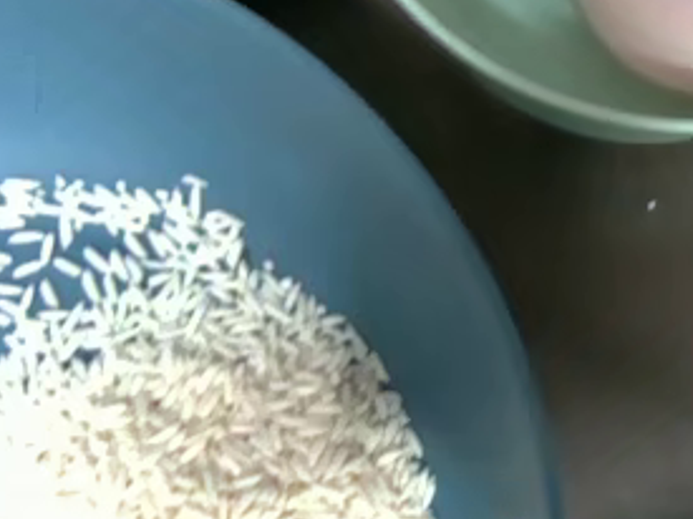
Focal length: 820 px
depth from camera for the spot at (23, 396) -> That's 16.5 cm.
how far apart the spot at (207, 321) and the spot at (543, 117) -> Roughly 7.4 cm in a straight line.
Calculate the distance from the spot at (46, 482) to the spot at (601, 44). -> Somewhere around 13.5 cm.
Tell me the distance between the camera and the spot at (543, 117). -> It's about 15.8 cm away.
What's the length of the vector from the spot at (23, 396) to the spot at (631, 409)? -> About 11.4 cm.
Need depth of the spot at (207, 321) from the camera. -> Roughly 16.0 cm from the viewpoint.
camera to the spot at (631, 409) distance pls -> Depth: 15.7 cm.
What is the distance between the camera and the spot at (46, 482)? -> It's 16.1 cm away.
